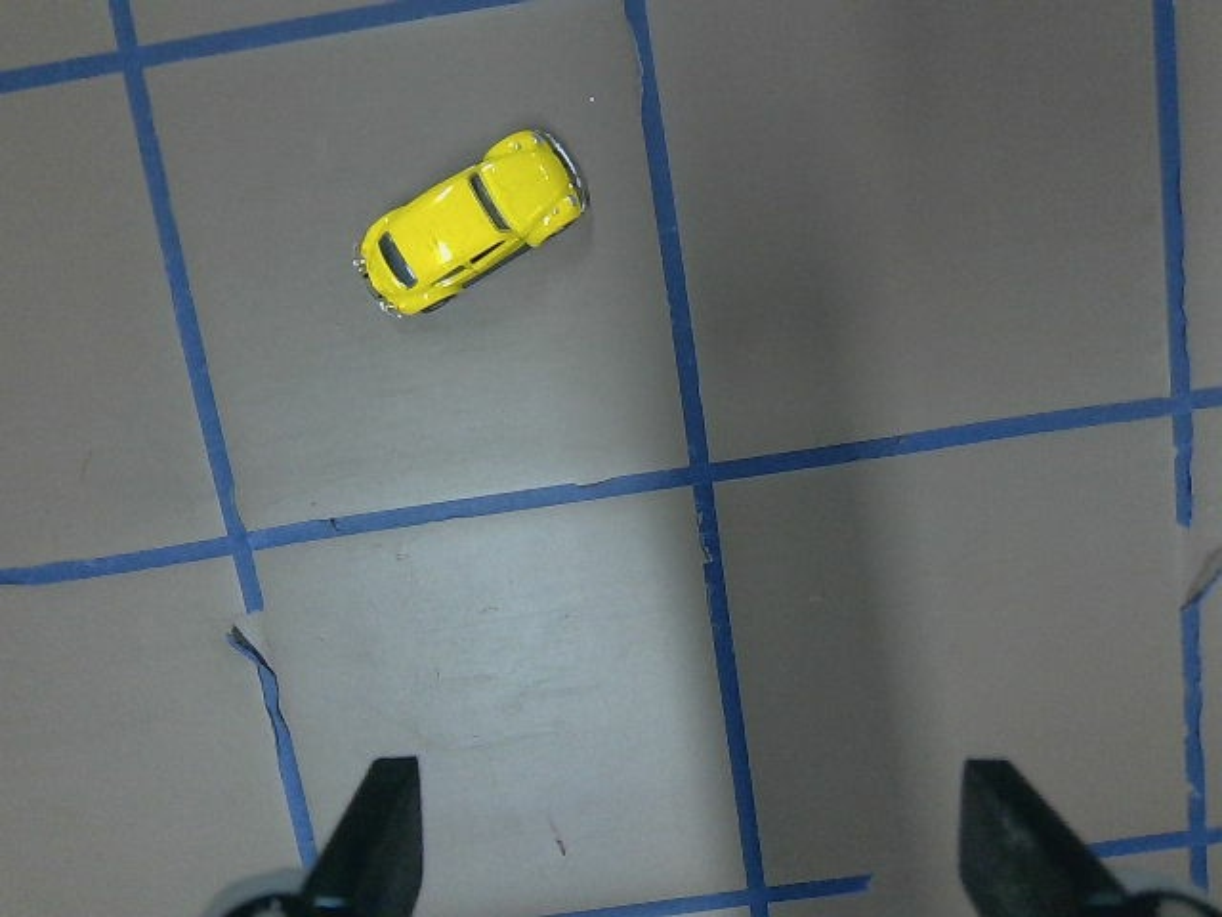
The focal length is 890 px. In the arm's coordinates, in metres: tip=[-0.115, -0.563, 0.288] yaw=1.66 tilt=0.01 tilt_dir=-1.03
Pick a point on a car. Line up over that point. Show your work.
Car: pixel (474, 224)
Where the gripper would land: (651, 506)
Offset right in the picture ≈ -0.076 m
Offset up in the picture ≈ 0.136 m
Picture right, in the arm's axes = (cos(yaw), sin(yaw)) = (cos(1.66), sin(1.66)) = (-0.089, 0.996)
Picture up, in the arm's axes = (-sin(yaw), cos(yaw)) = (-0.996, -0.089)
Move = offset right · picture right + offset up · picture up = -0.076 · (-0.089, 0.996) + 0.136 · (-0.996, -0.089) = (-0.129, -0.088) m
New position = tip + move = (-0.115, -0.563) + (-0.129, -0.088) = (-0.244, -0.651) m
Length of the move = √((-0.129)² + (-0.088)²) = 0.156 m
Lined up already (within 0.02 m)? 0.156 ≥ 0.02, so no
